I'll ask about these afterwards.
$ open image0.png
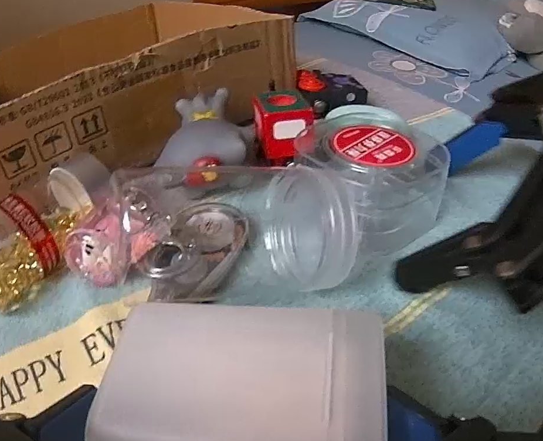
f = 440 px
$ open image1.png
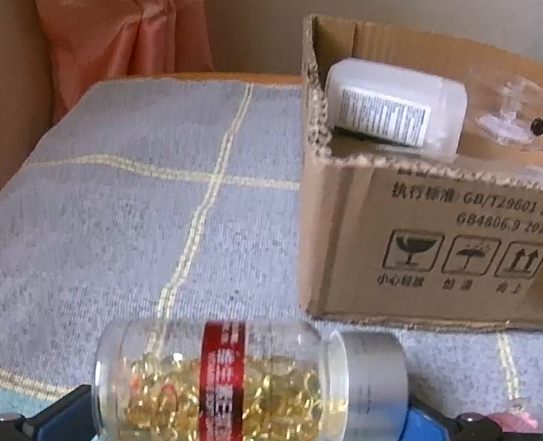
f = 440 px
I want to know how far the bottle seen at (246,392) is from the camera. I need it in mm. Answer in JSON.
{"value_mm": 112}
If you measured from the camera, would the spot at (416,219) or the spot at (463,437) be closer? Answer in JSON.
{"value": "spot at (463,437)"}
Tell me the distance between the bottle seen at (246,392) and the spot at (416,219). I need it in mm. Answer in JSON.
{"value_mm": 80}
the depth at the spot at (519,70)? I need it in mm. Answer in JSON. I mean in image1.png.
{"value_mm": 334}
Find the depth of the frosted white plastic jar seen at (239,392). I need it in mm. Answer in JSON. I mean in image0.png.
{"value_mm": 111}
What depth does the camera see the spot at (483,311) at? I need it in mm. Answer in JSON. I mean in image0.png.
{"value_mm": 184}
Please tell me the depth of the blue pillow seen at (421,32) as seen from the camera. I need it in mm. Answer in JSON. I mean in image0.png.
{"value_mm": 777}
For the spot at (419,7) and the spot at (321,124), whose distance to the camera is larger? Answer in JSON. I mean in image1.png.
{"value": "spot at (419,7)"}
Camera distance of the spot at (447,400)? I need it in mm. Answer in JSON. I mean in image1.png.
{"value_mm": 155}
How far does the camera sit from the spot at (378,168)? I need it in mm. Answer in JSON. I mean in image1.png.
{"value_mm": 134}
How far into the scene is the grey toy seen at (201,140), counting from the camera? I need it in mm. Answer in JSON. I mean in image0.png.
{"value_mm": 234}
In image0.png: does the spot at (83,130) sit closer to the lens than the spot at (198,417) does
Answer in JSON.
{"value": false}
